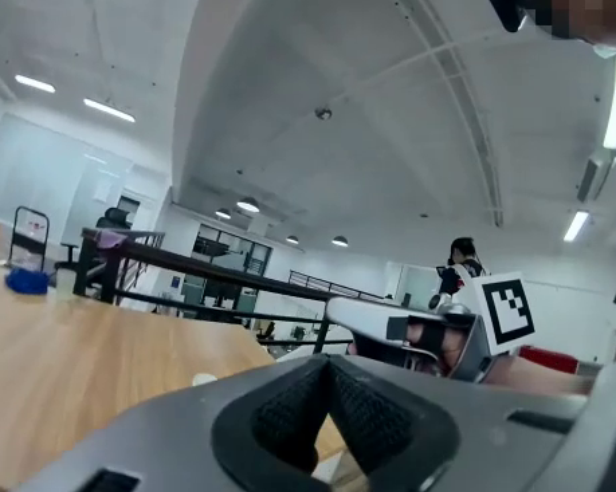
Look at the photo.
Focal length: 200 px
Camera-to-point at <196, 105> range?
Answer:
roughly 1.46 meters
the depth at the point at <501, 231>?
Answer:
roughly 3.73 meters
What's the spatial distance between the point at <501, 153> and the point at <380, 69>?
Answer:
roughly 2.07 meters
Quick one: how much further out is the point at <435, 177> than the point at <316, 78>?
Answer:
roughly 1.07 meters
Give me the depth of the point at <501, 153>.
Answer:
roughly 2.03 meters
